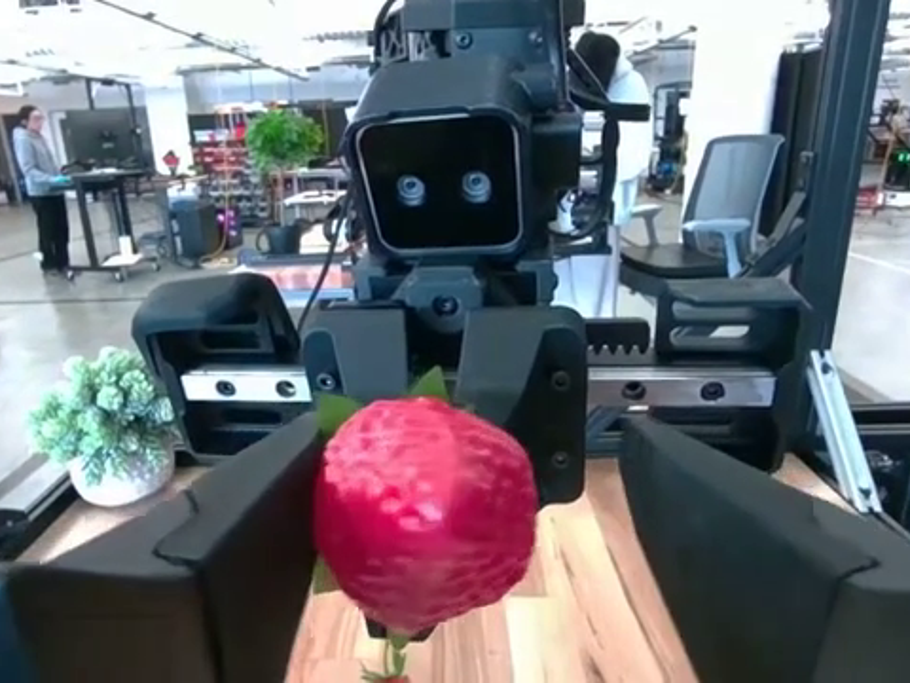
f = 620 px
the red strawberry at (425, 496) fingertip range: 1 inch
